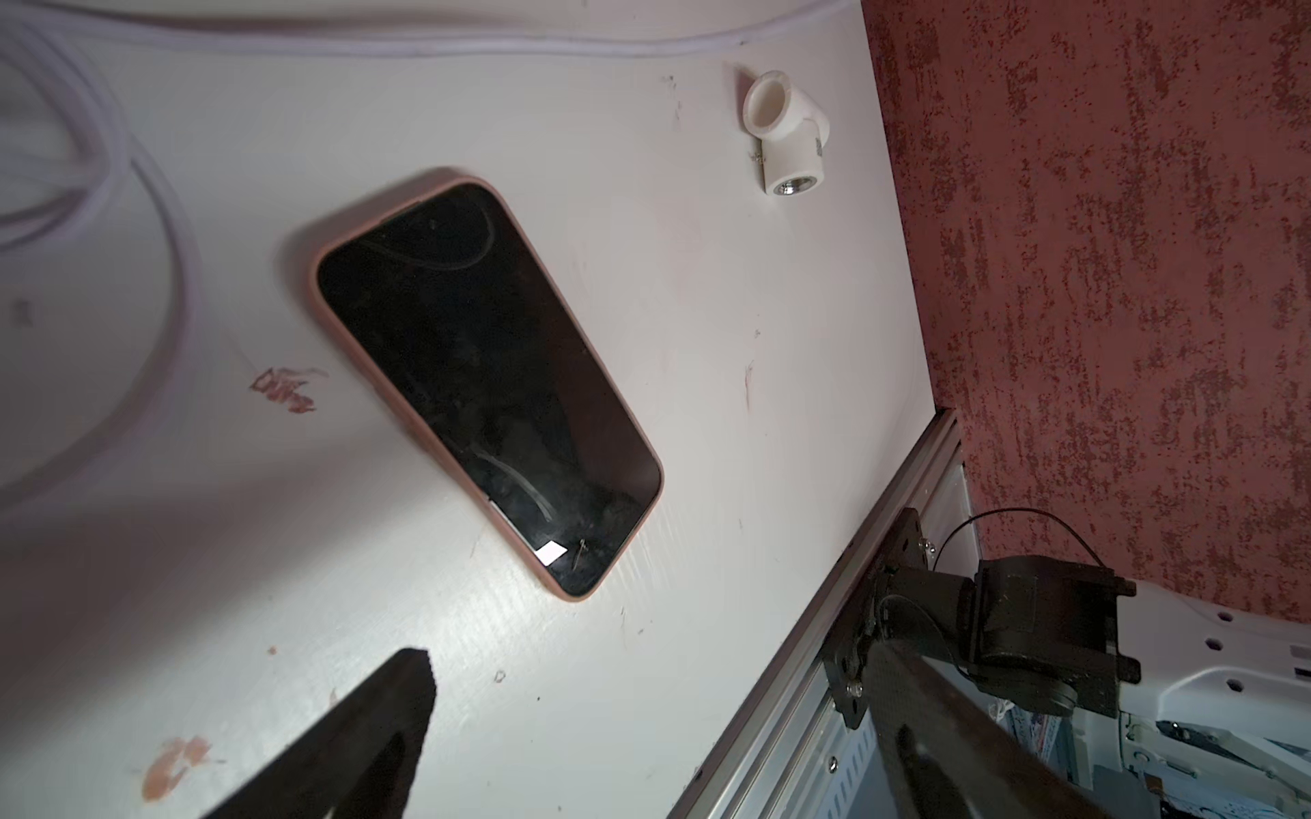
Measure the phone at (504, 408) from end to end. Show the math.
Actual span ≈ 14.8 cm
Endpoints: (384, 216), (606, 572)
Span in pixels = sqrt((606 - 384)^2 + (572 - 216)^2) = 420 px
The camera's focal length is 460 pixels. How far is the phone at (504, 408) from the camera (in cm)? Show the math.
Depth = focal length * actual span / span in pixels = 460 * 14.8 / 420 = 16.2 cm
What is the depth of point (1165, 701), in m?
0.261
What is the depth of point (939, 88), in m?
0.496
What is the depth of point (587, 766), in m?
0.195
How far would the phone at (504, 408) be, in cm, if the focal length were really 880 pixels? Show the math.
Depth = focal length * actual span / span in pixels = 880 * 14.8 / 420 = 31.0 cm
